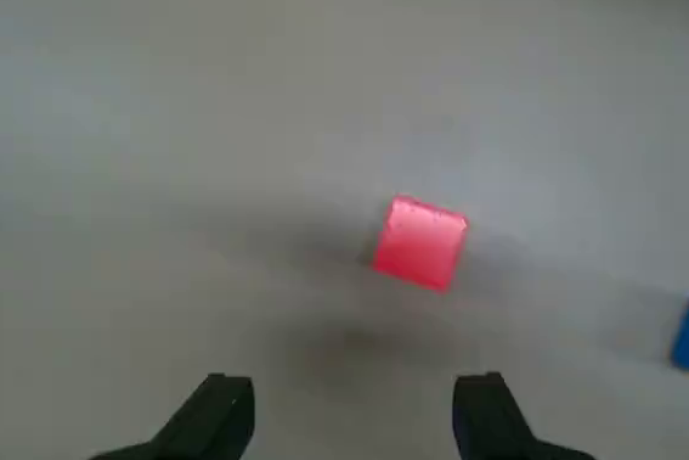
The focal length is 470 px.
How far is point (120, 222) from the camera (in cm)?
35.7
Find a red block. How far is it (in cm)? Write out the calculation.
Location: (422, 237)
Endpoints: (383, 230), (457, 255)
Size in the image = √((457 − 383)² + (255 − 230)²) = 78 px
Actual size ≈ 4.9 cm
Distance = focal length × actual size ÷ size in the image = 470 × 4.9 ÷ 78 = 29.5 cm
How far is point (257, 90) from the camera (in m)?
0.345
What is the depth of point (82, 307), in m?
0.362
